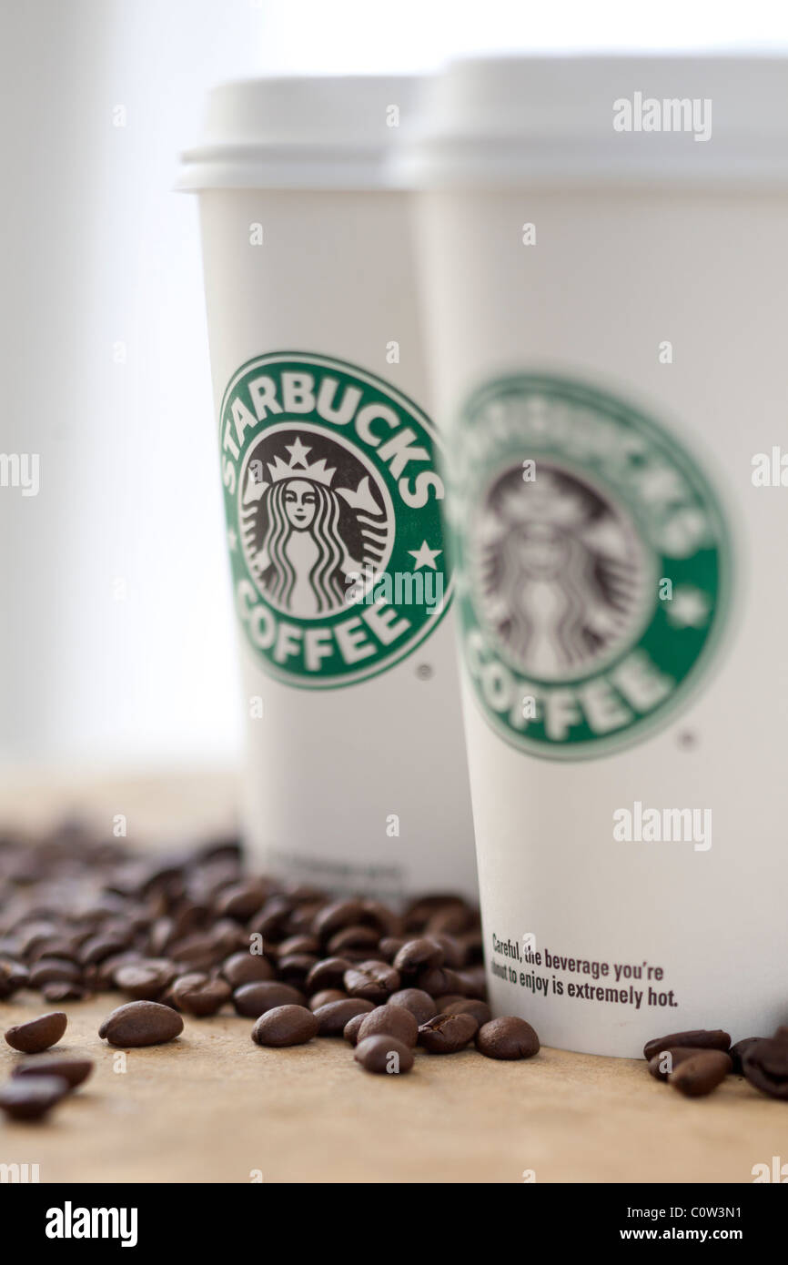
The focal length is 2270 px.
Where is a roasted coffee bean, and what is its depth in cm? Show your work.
Pixel: (140, 1025)
Endpoints: (99, 1028), (182, 1021)
Apparent span = √((182 - 99)² + (1028 - 1021)²) = 83 px
Physical span ≈ 1.3 cm
Depth = focal length × physical span / apparent span = 2270 × 1.3 / 83 = 35.6 cm
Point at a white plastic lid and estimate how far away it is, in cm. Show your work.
Pixel: (300, 133)
Endpoints: (181, 156), (411, 113)
Apparent span = √((411 - 181)² + (156 - 113)²) = 234 px
Physical span ≈ 3.9 cm
Depth = focal length × physical span / apparent span = 2270 × 3.9 / 234 = 37.8 cm
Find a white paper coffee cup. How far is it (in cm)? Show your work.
Pixel: (331, 490)
Endpoints: (287, 85), (376, 895)
Apparent span = √((376 - 287)² + (895 - 85)²) = 815 px
Physical span ≈ 13.8 cm
Depth = focal length × physical span / apparent span = 2270 × 13.8 / 815 = 38.4 cm
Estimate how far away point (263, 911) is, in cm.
39.1
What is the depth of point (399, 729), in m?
0.396
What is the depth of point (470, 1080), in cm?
33.2
